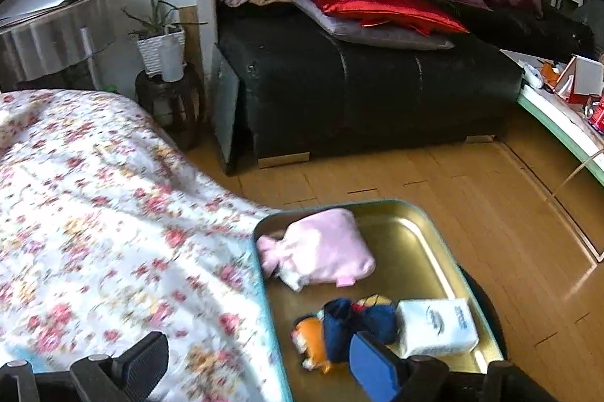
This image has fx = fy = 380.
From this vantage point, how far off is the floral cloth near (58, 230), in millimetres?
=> 389
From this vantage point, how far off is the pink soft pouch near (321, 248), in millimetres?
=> 336
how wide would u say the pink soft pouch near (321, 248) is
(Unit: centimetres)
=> 8.6
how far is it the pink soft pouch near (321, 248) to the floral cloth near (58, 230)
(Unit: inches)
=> 11.6
